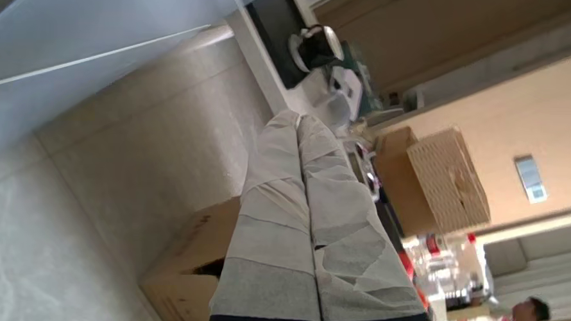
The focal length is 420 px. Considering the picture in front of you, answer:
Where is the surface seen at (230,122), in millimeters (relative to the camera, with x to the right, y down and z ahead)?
(-310, -208, 2300)

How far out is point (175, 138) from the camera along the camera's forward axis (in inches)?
73.24

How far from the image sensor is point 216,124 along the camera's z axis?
217.1 centimetres

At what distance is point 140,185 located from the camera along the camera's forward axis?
1.591 metres

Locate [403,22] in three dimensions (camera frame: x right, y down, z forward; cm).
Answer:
(81.4, -95.4, 292.4)

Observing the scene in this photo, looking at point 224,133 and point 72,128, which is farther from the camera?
point 224,133

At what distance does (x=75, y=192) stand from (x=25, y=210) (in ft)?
0.599

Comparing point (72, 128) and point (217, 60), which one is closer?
point (72, 128)

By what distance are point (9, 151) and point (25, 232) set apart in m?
0.242

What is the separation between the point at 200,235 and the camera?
1705 mm

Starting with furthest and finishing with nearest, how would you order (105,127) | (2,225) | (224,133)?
(224,133), (105,127), (2,225)

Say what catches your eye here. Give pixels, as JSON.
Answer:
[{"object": "person", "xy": [528, 310]}]

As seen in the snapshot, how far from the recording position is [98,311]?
1.264 metres

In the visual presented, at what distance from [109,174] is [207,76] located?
948 millimetres

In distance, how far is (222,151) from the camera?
84.13 inches

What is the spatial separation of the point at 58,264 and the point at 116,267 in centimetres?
20.8

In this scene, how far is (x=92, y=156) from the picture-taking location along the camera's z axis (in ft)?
4.700

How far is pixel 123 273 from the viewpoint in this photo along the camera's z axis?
54.91 inches
